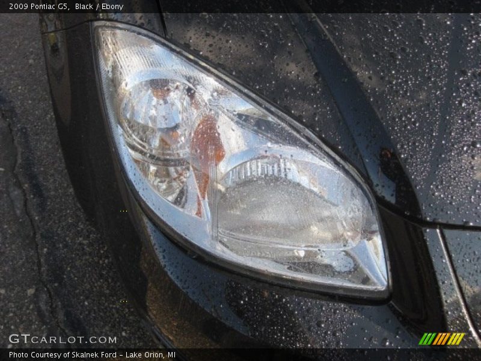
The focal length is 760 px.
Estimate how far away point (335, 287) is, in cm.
97.4
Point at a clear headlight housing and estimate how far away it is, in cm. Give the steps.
Pixel: (234, 172)
Edge pixels: (95, 35), (383, 295)
Size in pixels = sqrt((383 - 95)**2 + (295 - 35)**2) = 388 px
True size ~ 51.0 cm
Distance = focal length * true size / size in pixels = 760 * 51.0 / 388 = 99.9 cm
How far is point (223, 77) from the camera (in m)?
1.011
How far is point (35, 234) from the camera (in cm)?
146.3
